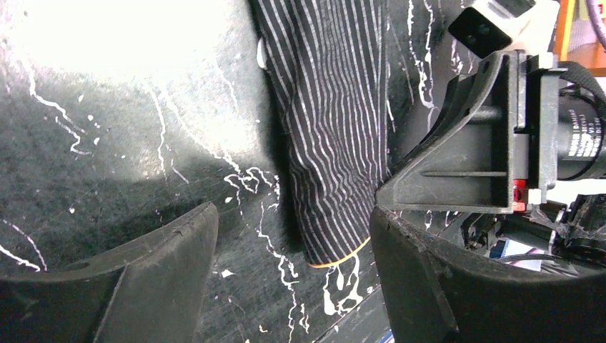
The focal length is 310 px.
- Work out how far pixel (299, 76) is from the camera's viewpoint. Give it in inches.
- Maybe 6.1 inches.
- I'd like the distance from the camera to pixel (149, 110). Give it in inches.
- Around 5.2 inches.
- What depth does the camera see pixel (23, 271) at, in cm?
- Its depth is about 11.7 centimeters.
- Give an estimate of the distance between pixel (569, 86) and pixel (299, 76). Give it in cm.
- That's roughly 18.7 centimeters.
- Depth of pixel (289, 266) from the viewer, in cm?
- 20.1 centimeters.
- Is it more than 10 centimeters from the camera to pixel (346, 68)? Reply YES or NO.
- YES
